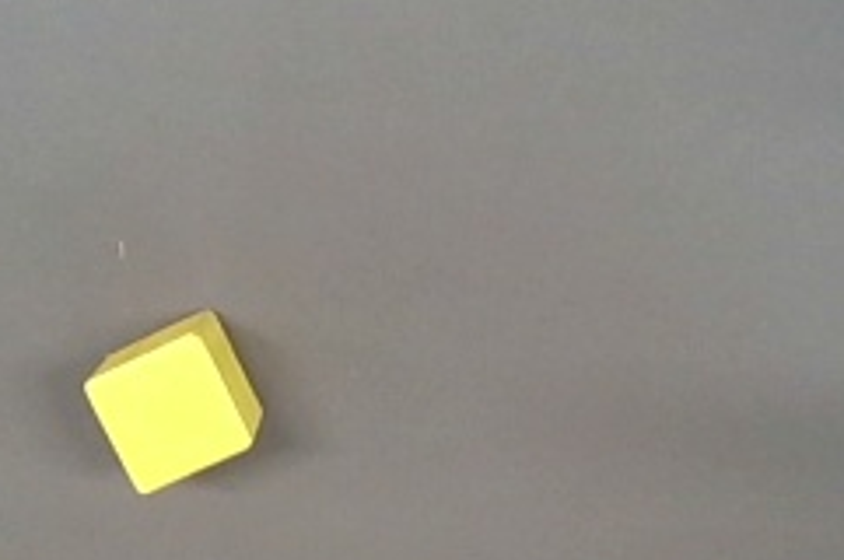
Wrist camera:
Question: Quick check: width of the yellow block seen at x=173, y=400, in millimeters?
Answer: That'd be about 56 millimeters.

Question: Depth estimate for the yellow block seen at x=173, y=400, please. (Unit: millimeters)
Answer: Looks like 510 millimeters.

